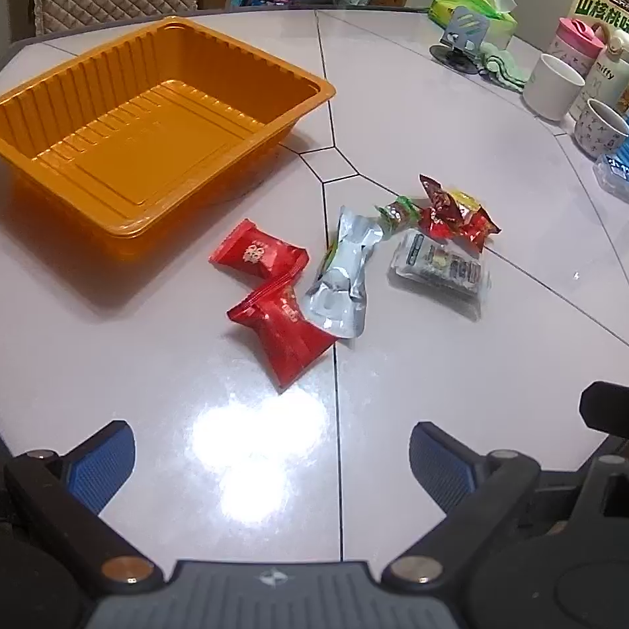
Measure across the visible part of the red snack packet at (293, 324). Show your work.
Real span: about 6.1 cm
Opposite edges: (264, 284), (317, 356)
Apparent span = sqrt((317 - 264)^2 + (356 - 284)^2) = 89 px
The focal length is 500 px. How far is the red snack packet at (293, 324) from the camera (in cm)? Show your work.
Depth = focal length * real span / apparent span = 500 * 6.1 / 89 = 34.3 cm
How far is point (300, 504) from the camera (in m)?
0.291
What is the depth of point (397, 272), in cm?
39.6
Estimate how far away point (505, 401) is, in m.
0.359
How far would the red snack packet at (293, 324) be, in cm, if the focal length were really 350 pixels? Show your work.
Depth = focal length * real span / apparent span = 350 * 6.1 / 89 = 24.0 cm
